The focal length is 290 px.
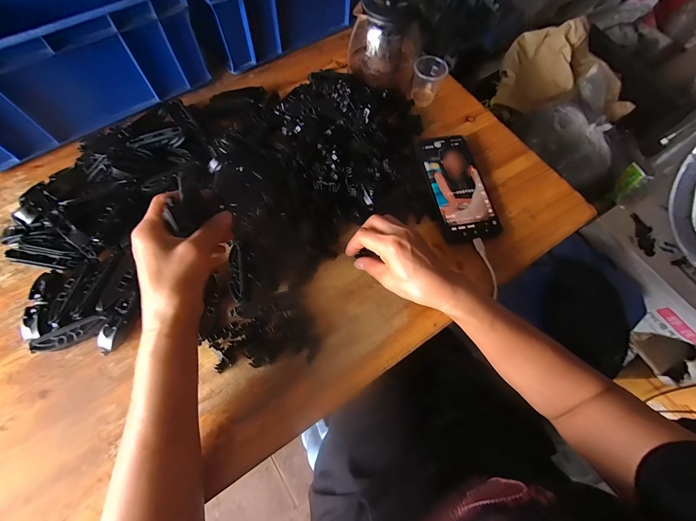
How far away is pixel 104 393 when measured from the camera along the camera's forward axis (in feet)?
0.974

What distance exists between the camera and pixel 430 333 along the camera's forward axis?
331 millimetres

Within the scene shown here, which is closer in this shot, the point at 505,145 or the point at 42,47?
the point at 42,47

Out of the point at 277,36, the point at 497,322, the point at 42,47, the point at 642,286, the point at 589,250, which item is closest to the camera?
the point at 497,322

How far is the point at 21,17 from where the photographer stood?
1.522 ft

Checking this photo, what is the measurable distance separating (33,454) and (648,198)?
112.2 centimetres

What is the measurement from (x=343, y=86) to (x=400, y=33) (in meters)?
0.120

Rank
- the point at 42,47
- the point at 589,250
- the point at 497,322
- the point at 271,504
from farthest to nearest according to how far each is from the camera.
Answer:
1. the point at 271,504
2. the point at 589,250
3. the point at 42,47
4. the point at 497,322

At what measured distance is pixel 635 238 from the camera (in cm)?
65.7

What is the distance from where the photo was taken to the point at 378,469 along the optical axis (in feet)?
1.155

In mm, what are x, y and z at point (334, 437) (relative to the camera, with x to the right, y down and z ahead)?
(-18, 234, 387)

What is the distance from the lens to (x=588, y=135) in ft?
2.196

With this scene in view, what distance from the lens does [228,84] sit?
0.481m

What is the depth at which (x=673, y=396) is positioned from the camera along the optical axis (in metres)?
0.816

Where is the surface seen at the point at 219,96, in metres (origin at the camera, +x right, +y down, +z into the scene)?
(-0.197, -0.250, 0.446)

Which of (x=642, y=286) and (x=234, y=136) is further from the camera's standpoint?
(x=642, y=286)

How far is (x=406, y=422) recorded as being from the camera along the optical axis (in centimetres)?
36.7

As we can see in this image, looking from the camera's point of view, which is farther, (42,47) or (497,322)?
(42,47)

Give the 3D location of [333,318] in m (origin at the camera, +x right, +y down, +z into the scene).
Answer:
(-0.016, 0.067, 0.335)

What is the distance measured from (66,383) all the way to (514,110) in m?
0.994

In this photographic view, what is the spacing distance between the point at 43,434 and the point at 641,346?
1.118 metres

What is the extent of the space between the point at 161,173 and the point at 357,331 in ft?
1.013

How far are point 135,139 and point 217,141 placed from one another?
0.364ft
